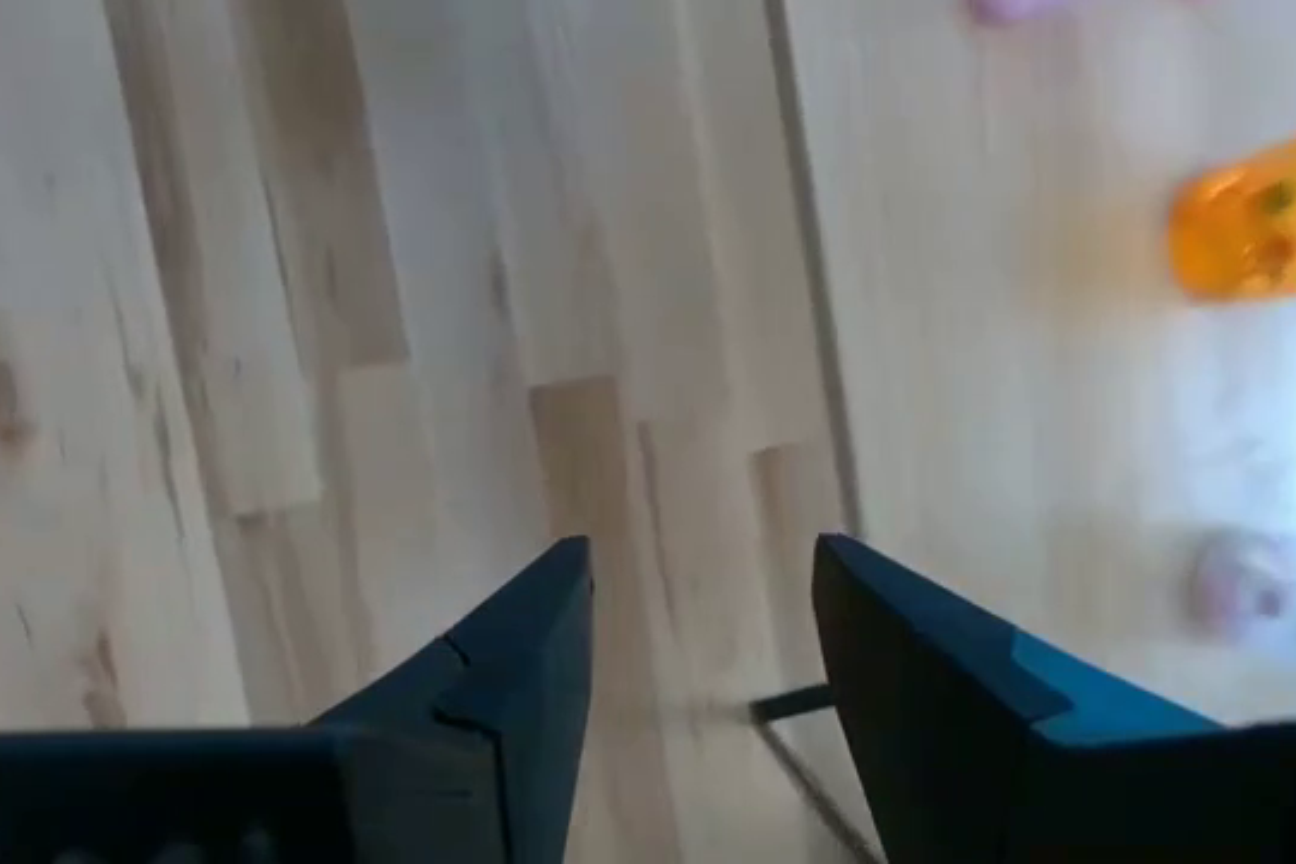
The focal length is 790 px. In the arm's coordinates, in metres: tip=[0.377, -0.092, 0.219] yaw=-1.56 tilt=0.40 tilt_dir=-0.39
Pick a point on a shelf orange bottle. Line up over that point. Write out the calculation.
Shelf orange bottle: pixel (1285, 217)
Where the gripper would land: (582, 483)
Gap right in the image: about 0.169 m
Gap up in the image: about 0.077 m
Image right, in the arm's axes = (cos(yaw), sin(yaw)) = (cos(-1.56), sin(-1.56)) = (0.011, -1.000)
Image up, in the arm's axes = (-sin(yaw), cos(yaw)) = (1.000, 0.011)
Move = gap right * image right + gap up * image up = 0.169 * (0.011, -1.000) + 0.077 * (1.000, 0.011) = (0.079, -0.168) m
New position = tip + move = (0.377, -0.092) + (0.079, -0.168) = (0.456, -0.260) m
Length of the move = sqrt(0.079^2 + (-0.168)^2) = 0.186 m
Already lined up (within 0.02 m)? 0.186 >= 0.02, so no
